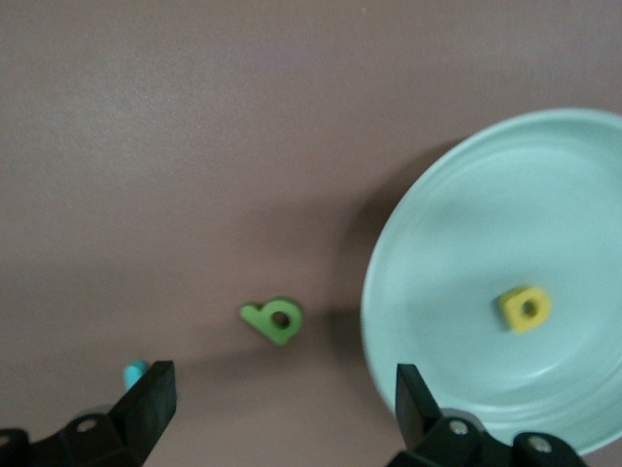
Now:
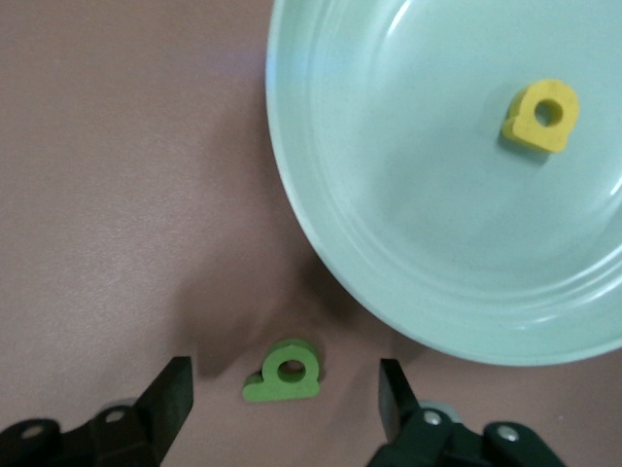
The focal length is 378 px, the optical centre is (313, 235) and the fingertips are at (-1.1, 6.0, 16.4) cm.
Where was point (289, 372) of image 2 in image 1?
[276, 319]
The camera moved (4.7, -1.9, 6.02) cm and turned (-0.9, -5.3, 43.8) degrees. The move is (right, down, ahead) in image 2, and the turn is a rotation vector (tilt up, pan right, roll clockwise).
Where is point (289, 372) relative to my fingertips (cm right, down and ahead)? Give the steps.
Same point in image 1: (276, 319)
Lens distortion: small
With the camera's turn undone = (276, 319) rotated by (0.9, 5.3, -43.8) degrees = (374, 303)
Disparity in x = 374 - 289 = 85 px
Pixels from centre = 374 - 313 = 61 px
Depth = (focal length · move right - pixels from centre · move ahead) / disparity = (378 · 4.7 - 61 · 6.02) / 85 = (1776.6 - 367.22) / 85 = 1409.38 / 85 = 16.6 cm
Right of the camera = (x - centre x) · depth / focal length = (289 - 313) · 16.6 / 378 = -1.1 cm
Down from the camera = (y - centre y) · depth / focal length = (372 - 235) · 16.6 / 378 = 6.0 cm
From the fingertips = (right, down, depth) - fingertips = (-1.1, 6.0, 16.6) - (-1.1, 6.0, 16.4) = (0.0, 0.0, 0.2) cm
Between the fingers? yes
